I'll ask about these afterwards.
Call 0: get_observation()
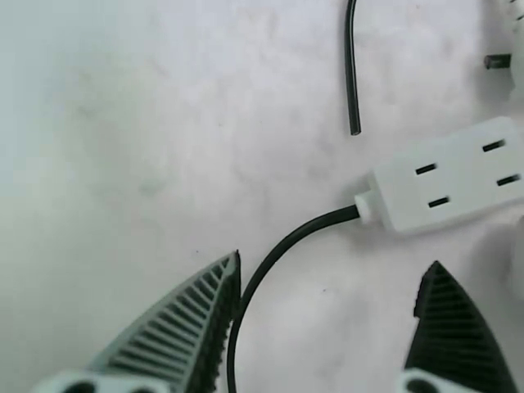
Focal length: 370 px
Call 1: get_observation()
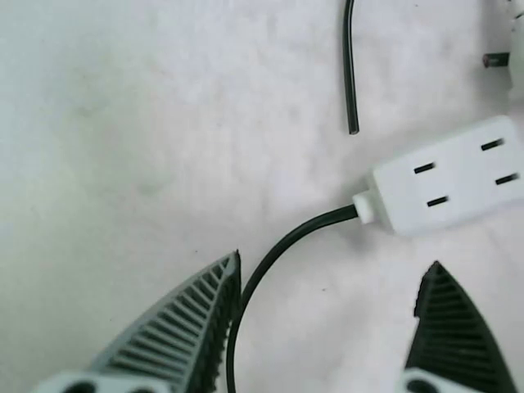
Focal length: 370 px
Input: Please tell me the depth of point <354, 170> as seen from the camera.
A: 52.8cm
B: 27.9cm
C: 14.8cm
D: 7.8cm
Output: C
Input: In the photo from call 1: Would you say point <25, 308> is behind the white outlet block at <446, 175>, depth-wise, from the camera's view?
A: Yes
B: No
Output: A
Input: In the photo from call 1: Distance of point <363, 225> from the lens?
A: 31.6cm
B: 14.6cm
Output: B
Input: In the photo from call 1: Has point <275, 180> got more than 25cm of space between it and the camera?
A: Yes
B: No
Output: B
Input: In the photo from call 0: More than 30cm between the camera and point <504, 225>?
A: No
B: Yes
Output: A
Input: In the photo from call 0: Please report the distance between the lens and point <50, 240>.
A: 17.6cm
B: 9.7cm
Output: A
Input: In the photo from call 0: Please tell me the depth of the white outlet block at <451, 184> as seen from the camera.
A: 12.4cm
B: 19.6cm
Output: A
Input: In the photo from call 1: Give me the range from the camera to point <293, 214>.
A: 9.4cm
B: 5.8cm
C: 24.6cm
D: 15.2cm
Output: D
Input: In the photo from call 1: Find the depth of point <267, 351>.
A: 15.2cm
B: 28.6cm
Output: A
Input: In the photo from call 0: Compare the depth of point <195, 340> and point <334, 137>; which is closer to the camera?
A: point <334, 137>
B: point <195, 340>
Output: B
